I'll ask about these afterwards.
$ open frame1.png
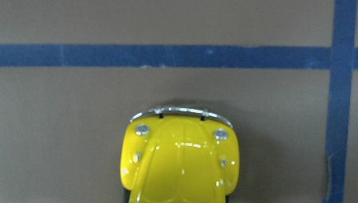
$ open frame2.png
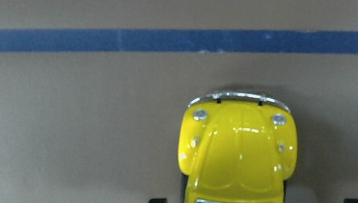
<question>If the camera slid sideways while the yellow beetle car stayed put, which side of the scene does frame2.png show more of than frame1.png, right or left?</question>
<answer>Left</answer>
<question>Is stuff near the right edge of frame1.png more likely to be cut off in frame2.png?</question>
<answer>Yes</answer>
